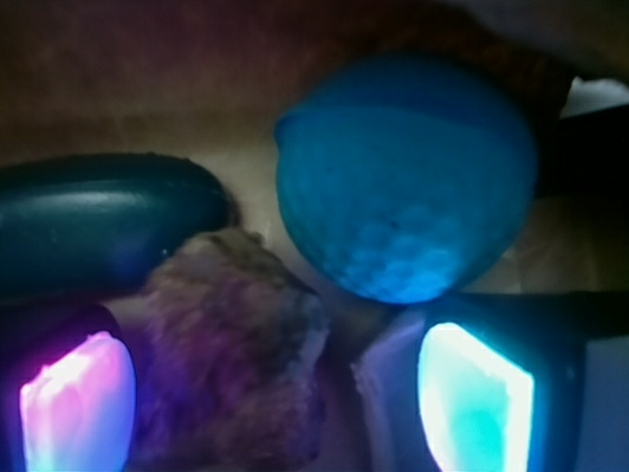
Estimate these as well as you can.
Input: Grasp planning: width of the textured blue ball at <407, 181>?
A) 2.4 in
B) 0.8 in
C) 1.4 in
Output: C) 1.4 in
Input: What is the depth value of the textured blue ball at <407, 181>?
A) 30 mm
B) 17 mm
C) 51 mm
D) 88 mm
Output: C) 51 mm
